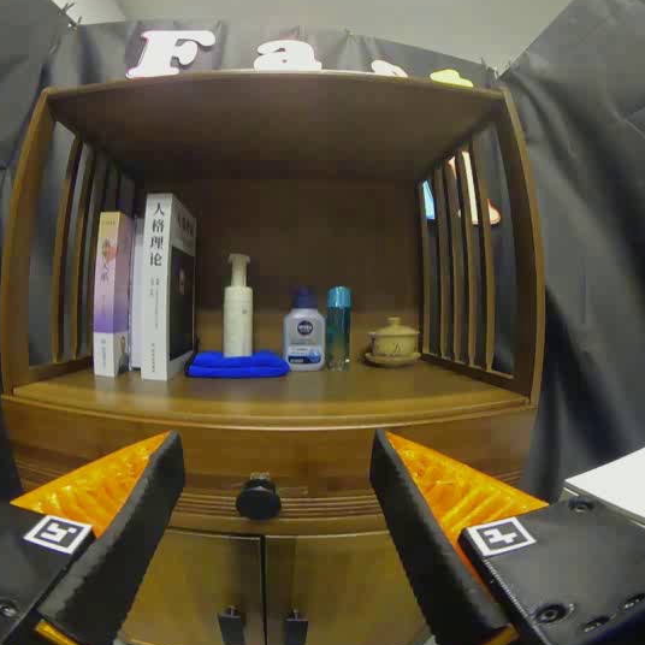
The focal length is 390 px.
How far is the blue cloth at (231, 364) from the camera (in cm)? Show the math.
True size ≈ 13.3 cm
Opposite edges: (188, 364), (288, 364)
Apparent size = 288 - 188 = 100 px
Depth = focal length · true size / apparent size = 390 · 13.3 / 100 = 51.9 cm
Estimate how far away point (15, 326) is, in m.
0.33
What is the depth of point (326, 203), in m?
0.71
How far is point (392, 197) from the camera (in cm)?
71.4
